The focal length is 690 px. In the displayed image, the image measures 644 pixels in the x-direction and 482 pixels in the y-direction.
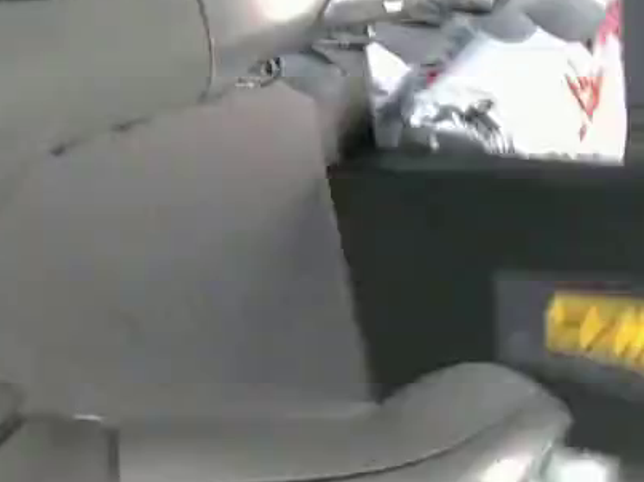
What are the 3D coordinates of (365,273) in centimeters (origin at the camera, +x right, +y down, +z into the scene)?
(2.4, 1.7, 36.7)

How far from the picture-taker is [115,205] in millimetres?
266

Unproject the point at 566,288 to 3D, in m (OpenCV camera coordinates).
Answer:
(0.107, 0.021, 0.288)

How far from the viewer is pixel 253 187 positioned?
0.322m

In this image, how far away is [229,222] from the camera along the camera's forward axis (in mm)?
313

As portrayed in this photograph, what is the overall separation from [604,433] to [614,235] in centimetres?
9.9

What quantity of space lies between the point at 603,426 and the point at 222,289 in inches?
7.25

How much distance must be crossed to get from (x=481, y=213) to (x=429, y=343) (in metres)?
0.085

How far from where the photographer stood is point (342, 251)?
14.70 inches

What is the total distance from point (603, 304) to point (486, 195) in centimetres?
6.9

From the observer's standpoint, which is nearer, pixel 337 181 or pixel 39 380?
pixel 39 380

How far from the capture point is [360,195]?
350 millimetres

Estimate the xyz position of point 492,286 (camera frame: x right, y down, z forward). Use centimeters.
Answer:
(8.0, 2.1, 31.4)

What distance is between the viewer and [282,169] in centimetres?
33.5

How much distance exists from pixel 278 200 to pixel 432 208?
0.074m

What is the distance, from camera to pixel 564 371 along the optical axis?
30.4 cm

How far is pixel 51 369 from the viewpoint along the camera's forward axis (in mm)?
253

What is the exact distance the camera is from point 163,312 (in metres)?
0.289

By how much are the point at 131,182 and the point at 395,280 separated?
0.143 m
